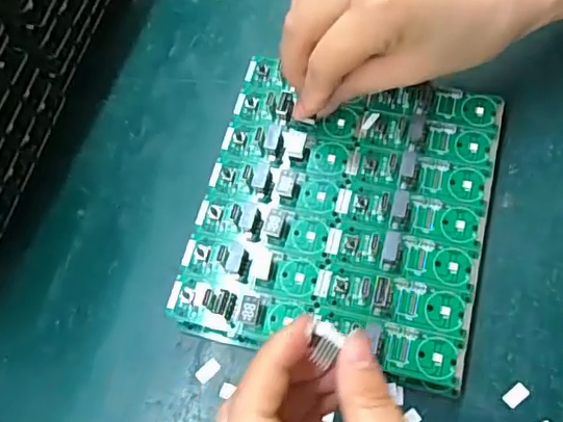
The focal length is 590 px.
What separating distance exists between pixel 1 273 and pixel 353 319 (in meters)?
0.185

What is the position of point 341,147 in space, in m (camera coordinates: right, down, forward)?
(0.031, -0.033, 0.303)

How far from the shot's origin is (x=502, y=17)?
0.256m

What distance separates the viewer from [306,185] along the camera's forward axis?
0.976ft

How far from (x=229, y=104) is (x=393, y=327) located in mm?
157

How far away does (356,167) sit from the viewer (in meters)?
0.298

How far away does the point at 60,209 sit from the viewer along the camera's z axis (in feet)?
1.063

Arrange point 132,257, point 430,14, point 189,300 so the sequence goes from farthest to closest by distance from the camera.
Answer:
point 132,257, point 189,300, point 430,14

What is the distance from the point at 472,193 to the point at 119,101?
20.4cm

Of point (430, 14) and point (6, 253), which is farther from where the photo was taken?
point (6, 253)

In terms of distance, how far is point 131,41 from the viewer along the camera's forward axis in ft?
1.179

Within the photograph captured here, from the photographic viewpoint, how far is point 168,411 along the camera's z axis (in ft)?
0.920

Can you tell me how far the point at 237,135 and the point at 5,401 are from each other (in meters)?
0.172

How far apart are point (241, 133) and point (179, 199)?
0.163 ft

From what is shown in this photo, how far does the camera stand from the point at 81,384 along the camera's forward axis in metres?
0.289

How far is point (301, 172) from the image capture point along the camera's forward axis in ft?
0.988

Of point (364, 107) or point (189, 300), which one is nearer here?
point (189, 300)

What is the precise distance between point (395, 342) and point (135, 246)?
0.467 ft

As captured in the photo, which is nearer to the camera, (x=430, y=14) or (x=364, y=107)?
(x=430, y=14)

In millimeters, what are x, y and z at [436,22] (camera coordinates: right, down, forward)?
(66, -80, 248)

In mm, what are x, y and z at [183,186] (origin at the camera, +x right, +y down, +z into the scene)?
(-53, -13, 323)

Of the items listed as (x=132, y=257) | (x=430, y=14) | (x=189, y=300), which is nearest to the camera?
(x=430, y=14)

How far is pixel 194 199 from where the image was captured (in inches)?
12.64
